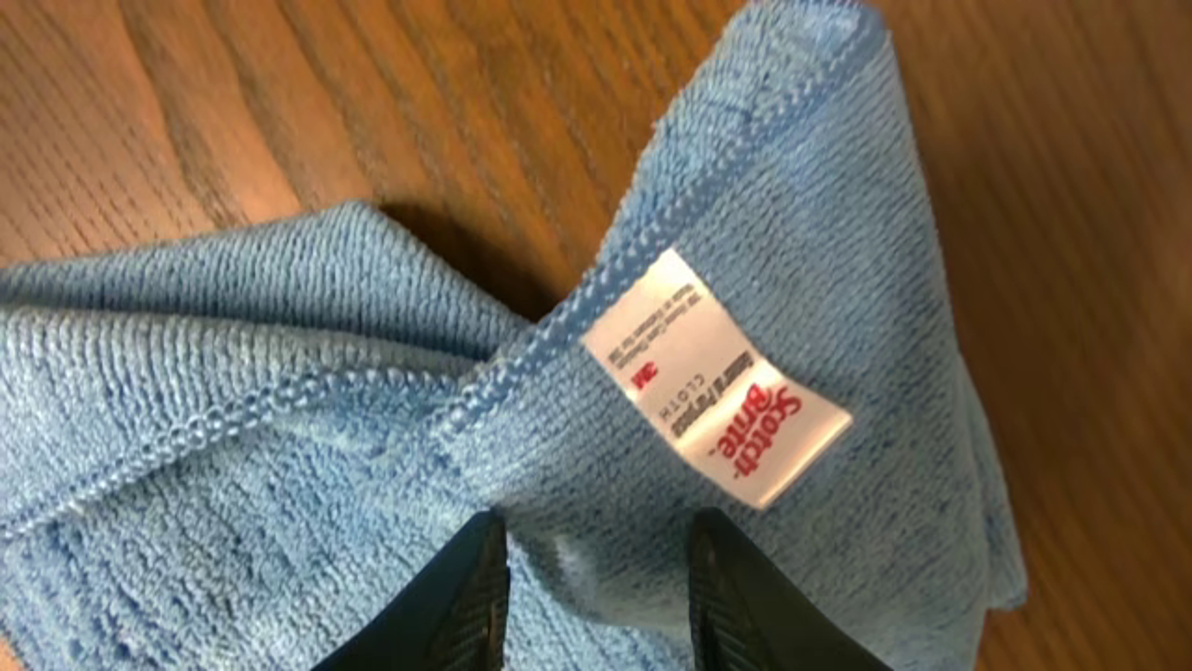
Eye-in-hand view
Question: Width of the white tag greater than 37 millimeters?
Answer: Nope.

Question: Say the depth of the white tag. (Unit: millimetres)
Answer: 106

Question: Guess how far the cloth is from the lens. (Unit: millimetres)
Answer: 116

